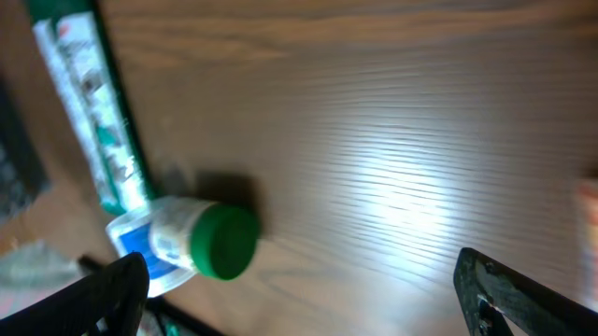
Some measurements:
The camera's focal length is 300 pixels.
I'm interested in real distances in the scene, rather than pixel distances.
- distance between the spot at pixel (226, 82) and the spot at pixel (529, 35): 0.19 metres.
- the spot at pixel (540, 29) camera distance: 0.13 metres.
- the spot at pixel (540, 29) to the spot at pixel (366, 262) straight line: 0.18 metres.
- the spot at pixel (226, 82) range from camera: 0.24 metres.
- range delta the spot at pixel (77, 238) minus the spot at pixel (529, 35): 0.52 metres.
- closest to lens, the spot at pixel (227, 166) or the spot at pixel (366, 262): The spot at pixel (366, 262).
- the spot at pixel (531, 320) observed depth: 0.07 metres.
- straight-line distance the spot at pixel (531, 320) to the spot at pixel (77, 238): 0.80 metres.
